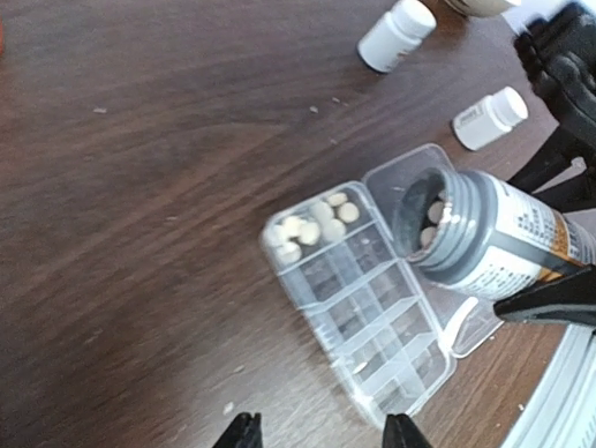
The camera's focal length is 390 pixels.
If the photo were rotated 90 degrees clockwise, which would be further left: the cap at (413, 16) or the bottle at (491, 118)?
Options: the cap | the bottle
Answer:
the bottle
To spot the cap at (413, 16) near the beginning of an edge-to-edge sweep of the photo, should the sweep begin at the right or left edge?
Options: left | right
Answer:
right
